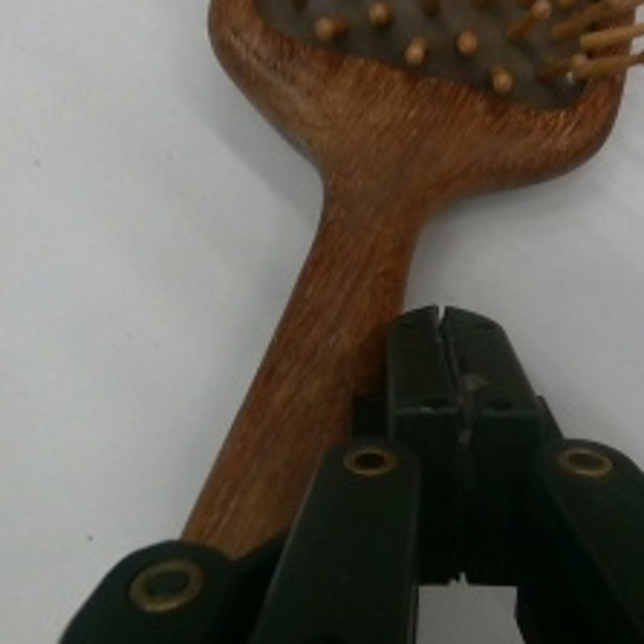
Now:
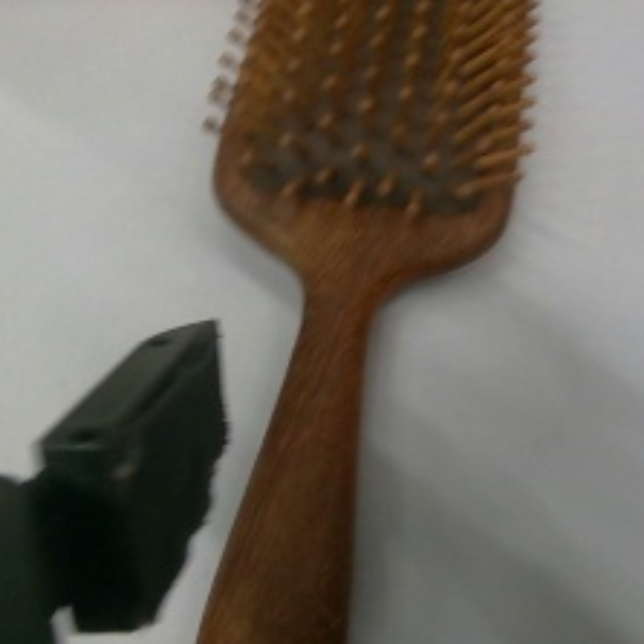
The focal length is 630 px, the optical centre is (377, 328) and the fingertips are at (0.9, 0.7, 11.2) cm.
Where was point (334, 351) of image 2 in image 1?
[365, 273]
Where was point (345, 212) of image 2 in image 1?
[395, 80]
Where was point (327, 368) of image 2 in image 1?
[353, 295]
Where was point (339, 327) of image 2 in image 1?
[374, 240]
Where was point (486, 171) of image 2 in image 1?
[594, 53]
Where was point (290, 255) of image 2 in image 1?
[312, 130]
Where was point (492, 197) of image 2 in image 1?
[597, 91]
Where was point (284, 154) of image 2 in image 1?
out of view
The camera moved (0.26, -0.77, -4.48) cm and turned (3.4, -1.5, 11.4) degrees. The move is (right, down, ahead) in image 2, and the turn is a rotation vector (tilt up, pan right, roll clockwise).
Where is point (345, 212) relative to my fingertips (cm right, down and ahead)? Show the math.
Same point in image 1: (395, 80)
Lens distortion: small
Without the rotation = (395, 80) rotated by (-3.4, 1.5, -11.4) degrees = (366, 122)
Disparity in y = 122 − 212 = -90 px
Pixels from centre = 122 − 328 = -206 px
Depth = (focal length × move down − pixels from centre × move ahead) ÷ disparity = (630 × (-0.77) − (-206) × (-4.48)) ÷ (-90) = (-485.1 − 922.88) ÷ (-90) = -1407.98 ÷ (-90) = 15.6 cm
Right of the camera = (x − centre x) × depth ÷ focal length = (345 − 377) × 15.6 ÷ 630 = -0.8 cm
Down from the camera = (y − centre y) × depth ÷ focal length = (212 − 328) × 15.6 ÷ 630 = -2.9 cm
Offset = (right, down, depth) − fingertips = (-0.8, -2.9, 15.6) − (0.9, 0.7, 11.2) = (-1.7, -3.6, 4.4) cm
Between the fingers? no
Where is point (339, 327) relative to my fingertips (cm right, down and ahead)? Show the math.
Same point in image 1: (374, 240)
Lens distortion: small
Without the rotation = (374, 240) rotated by (-3.4, 1.5, -11.4) degrees = (377, 278)
Disparity in y = 278 − 327 = -49 px
Pixels from centre = 278 − 328 = -50 px
Depth = (focal length × move down − pixels from centre × move ahead) ÷ disparity = (630 × (-0.77) − (-50) × (-4.48)) ÷ (-49) = (-485.1 − 224) ÷ (-49) = -709.1 ÷ (-49) = 14.5 cm
Right of the camera = (x − centre x) × depth ÷ focal length = (339 − 377) × 14.5 ÷ 630 = -0.9 cm
Down from the camera = (y − centre y) × depth ÷ focal length = (327 − 328) × 14.5 ÷ 630 = 0.0 cm
Offset = (right, down, depth) − fingertips = (-0.9, 0.0, 14.5) − (0.9, 0.7, 11.2) = (-1.8, -0.7, 3.3) cm
Between the fingers? no
